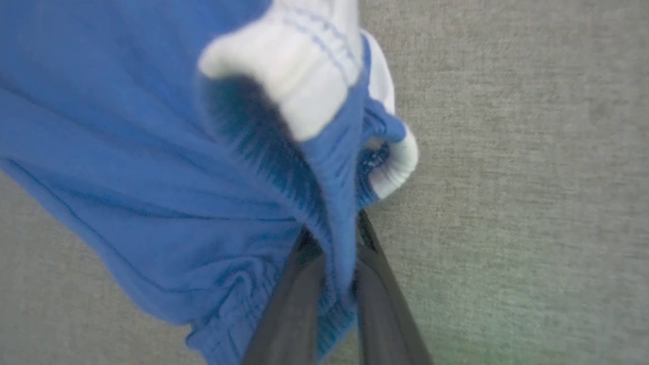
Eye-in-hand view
Prompt: Guess how far the surface at <618, 207> is from the lens. In centimetres, please. No need to be exact. Digits only.
Response: 8

Prompt: Distance of the surface at <77, 109> relative to the surface at <518, 177> (centimetres)? No need to be exact. Digits only.
Response: 17

Prompt: depth of the surface at <34, 101>
In centimetres, please. No need to be exact. Digits only.
Response: 13

Prompt: Which lies at a shorter distance from the camera: the surface at <77, 109> or the surface at <515, 88>?
Response: surface at <515, 88>

Prompt: I'd like to know the distance between the surface at <618, 207> and the surface at <34, 101>. In centimetres, please. No need to be exact. Digits only.
Response: 23

Prompt: So how far away from us is the surface at <535, 228> in this picture (centimetres)? No need to be exact. Digits only.
Response: 8

Prompt: I'd like the distance from the camera to the surface at <444, 337>. In centimetres, please. No need to be exact. Digits only.
Response: 9

Prompt: Where along the depth axis is the surface at <518, 177>, counting from the camera (centimetres)? No need to be exact. Digits only.
Response: 9

